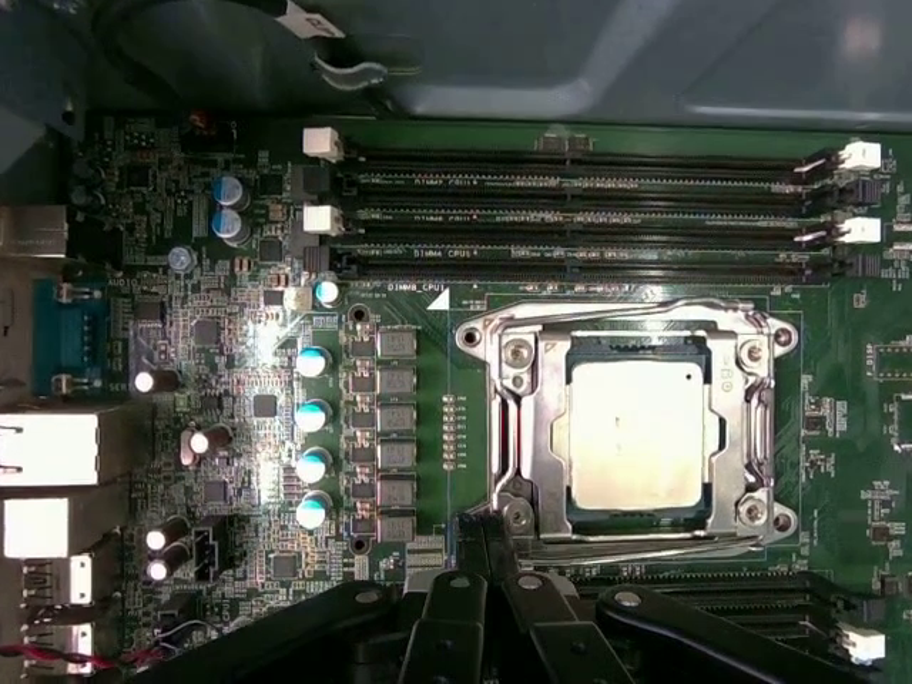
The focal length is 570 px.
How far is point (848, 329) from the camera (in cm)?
17.3
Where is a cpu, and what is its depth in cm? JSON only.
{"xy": [637, 429], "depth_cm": 16.1}
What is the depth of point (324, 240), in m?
0.154
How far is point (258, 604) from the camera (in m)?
0.163
